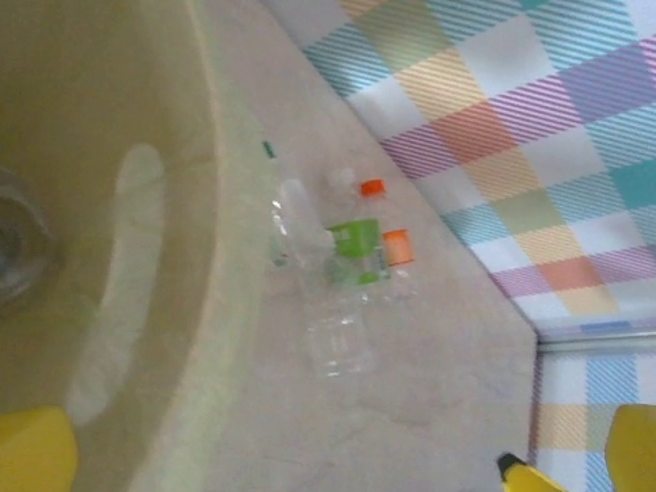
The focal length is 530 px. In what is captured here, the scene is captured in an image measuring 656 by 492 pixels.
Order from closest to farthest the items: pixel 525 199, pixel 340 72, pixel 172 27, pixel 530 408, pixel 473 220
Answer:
pixel 172 27 → pixel 340 72 → pixel 525 199 → pixel 473 220 → pixel 530 408

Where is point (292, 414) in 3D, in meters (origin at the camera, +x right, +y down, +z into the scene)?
(-0.036, 0.171, 0.546)

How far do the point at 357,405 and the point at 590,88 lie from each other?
46.0 cm

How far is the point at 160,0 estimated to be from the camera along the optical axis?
0.500 ft

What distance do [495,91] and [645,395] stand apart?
644 millimetres

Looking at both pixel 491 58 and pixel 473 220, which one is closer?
pixel 491 58

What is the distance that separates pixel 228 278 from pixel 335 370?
19.00 inches

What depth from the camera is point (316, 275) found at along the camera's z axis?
612 millimetres

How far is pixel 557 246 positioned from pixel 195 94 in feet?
2.656

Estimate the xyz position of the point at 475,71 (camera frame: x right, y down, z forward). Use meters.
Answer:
(0.178, -0.212, 0.634)

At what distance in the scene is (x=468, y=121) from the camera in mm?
698

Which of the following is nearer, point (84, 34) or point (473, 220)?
point (84, 34)

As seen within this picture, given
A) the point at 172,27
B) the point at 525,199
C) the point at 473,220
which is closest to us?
the point at 172,27

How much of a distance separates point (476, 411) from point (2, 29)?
80.1cm

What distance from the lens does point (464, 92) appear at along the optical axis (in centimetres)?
66.4

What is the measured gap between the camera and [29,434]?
82 mm

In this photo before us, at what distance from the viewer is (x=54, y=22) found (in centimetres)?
17.5

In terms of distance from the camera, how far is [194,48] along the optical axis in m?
0.150

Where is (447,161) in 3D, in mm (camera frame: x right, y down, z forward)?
(174, -122, 766)

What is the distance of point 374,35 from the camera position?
24.91 inches

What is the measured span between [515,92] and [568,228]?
0.270 metres

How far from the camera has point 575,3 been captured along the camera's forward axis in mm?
538
